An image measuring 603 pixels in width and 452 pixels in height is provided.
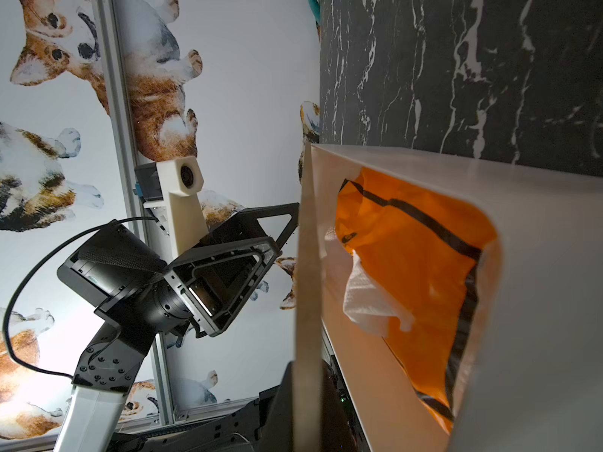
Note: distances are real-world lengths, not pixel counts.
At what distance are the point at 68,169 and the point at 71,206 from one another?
0.245 feet

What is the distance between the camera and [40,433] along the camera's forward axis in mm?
660

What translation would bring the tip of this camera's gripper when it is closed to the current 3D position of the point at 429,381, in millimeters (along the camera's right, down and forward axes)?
(55, 14, 18)

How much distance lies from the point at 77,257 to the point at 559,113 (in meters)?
0.380

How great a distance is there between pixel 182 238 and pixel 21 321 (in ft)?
2.205

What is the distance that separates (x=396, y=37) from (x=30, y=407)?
1.052 m

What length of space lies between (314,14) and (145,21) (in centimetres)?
34.6

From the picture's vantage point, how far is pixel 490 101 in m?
0.157

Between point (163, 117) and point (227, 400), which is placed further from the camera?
point (227, 400)

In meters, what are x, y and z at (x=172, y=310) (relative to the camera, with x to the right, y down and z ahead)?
(-0.141, 0.086, 0.279)

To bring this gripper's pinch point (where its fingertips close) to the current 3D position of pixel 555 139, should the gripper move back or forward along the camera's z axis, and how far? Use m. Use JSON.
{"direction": "forward", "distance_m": 0.029}

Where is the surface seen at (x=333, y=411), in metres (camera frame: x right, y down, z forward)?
(0.009, 0.047, 0.067)

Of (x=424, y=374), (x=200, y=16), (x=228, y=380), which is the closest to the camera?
(x=424, y=374)

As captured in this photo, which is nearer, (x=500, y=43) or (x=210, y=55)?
(x=500, y=43)

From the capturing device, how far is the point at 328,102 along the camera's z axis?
18.96 inches

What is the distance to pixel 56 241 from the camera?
1.887 feet

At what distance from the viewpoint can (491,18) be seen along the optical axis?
0.155 m

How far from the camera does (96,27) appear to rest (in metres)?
0.492

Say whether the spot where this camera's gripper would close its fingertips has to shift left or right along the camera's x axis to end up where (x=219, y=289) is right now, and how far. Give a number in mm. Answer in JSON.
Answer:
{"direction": "left", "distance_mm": 73}

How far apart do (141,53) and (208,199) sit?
0.995 feet

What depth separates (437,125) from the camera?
203 millimetres

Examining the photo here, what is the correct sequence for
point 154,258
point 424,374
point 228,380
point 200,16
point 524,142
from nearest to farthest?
point 424,374 < point 524,142 < point 154,258 < point 200,16 < point 228,380

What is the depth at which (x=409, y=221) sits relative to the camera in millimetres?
117

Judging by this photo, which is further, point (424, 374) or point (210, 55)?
point (210, 55)

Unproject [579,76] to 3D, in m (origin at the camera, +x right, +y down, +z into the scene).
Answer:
(0.127, -0.063, 0.113)

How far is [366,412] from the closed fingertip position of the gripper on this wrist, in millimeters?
71

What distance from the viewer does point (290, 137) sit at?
61.7cm
